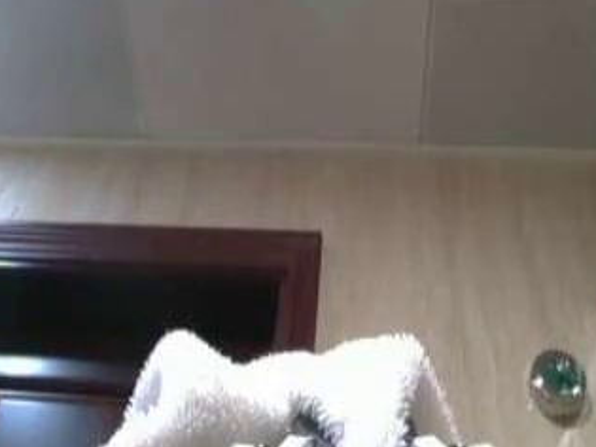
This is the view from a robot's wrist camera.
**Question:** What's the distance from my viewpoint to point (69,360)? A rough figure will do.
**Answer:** Looks like 1.2 m.

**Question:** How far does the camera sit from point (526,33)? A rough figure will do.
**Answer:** Approximately 1.2 m.

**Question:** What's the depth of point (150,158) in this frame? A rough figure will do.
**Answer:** It's 1.4 m away.

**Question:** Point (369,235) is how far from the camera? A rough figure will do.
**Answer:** It's 1.2 m away.

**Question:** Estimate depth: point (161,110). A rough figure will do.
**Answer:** The depth is 1.4 m.

